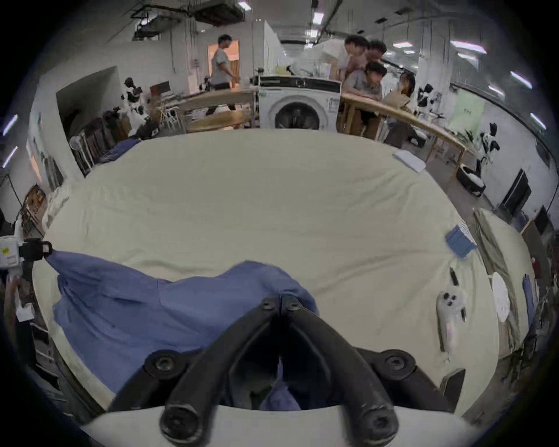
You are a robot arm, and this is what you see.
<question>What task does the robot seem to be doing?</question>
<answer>Handling or folding a garment</answer>
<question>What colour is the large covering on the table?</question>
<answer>Cream</answer>
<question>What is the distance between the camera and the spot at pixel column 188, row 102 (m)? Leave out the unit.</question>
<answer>1.011</answer>
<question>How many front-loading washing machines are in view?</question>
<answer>One</answer>
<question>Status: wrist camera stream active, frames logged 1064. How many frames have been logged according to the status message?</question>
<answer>The status message says 1064 frames have been logged.</answer>
